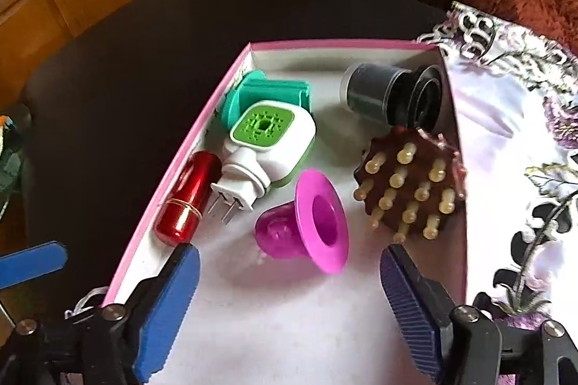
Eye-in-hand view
Input: To pick up the red cylinder, how wide is it across?
[A] 2.5 cm
[B] 0.4 cm
[C] 0.8 cm
[D] 1.4 cm
Output: A
